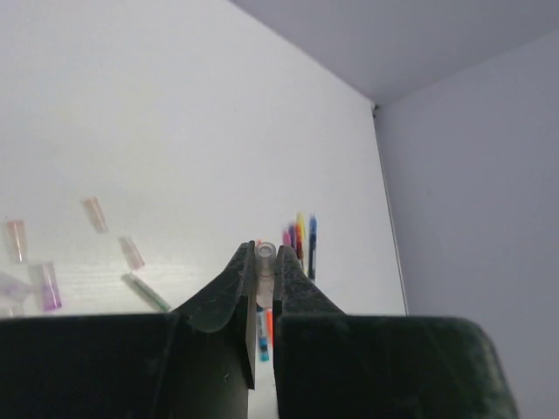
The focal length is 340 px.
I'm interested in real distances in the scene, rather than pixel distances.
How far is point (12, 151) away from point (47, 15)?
14.6 cm

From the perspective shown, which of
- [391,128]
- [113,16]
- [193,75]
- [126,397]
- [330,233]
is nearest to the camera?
[126,397]

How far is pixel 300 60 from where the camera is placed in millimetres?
654

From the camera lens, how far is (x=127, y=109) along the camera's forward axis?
364mm

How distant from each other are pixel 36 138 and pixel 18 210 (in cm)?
6.6

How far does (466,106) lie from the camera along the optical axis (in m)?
0.77

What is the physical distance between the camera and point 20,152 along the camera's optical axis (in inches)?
11.12

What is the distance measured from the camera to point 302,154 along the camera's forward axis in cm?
58.8

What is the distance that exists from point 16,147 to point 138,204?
4.35 inches

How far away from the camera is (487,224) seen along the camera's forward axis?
2.340 ft

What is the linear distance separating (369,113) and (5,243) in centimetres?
77.4

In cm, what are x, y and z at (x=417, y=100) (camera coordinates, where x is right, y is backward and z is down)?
(33.6, -84.5, -28.3)

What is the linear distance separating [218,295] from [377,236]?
67.6 cm

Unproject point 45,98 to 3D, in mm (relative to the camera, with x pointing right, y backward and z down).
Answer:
(-214, -306, -105)

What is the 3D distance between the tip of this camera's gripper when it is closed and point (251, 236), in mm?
308

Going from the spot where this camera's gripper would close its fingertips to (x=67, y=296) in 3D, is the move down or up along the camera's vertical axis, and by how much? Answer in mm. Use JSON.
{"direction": "down", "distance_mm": 53}

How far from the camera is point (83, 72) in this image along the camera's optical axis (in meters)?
0.34

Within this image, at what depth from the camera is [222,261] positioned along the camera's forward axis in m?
0.41

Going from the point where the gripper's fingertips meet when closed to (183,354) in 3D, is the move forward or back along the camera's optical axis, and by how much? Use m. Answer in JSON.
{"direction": "back", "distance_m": 0.106}

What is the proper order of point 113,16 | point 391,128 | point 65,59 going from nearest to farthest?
point 65,59, point 113,16, point 391,128

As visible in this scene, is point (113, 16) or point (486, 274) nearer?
point (113, 16)

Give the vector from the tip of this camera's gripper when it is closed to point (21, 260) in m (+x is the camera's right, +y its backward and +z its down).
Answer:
(-0.199, -0.117, 0.020)

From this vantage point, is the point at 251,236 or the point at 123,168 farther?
the point at 251,236

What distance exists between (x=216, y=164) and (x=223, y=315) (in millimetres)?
380

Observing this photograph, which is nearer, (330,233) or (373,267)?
(330,233)

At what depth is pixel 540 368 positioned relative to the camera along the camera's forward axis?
63.4cm

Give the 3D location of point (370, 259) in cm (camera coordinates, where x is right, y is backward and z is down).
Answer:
(17.7, -68.2, 9.0)
